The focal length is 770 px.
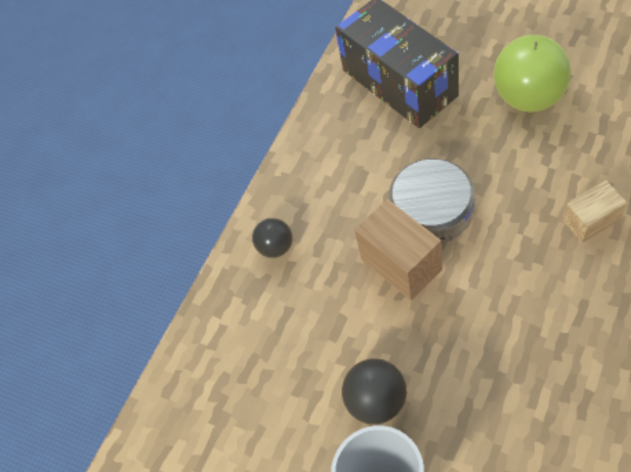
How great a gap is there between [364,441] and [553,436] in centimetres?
18.2

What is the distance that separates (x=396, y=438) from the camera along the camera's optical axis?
22.58 inches

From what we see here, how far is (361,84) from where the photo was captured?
34.39 inches

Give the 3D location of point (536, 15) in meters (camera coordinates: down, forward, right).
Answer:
(-0.260, 0.887, 0.261)

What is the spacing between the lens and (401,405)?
652 mm

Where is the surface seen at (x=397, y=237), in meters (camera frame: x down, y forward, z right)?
(0.001, 0.702, 0.075)

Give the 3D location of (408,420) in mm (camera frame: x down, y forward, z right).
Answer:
(164, 677, 83)

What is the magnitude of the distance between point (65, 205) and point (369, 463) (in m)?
1.39

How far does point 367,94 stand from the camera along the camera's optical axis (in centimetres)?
86.7

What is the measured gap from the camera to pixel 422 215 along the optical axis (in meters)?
0.74

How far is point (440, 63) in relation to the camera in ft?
2.57

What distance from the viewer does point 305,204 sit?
807 mm

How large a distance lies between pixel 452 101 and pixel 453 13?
13.5cm

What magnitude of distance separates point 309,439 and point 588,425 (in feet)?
0.81

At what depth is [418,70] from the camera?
78.2cm

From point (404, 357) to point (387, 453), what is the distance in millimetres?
118

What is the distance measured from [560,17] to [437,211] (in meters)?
0.32

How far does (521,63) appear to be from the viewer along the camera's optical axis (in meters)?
0.77
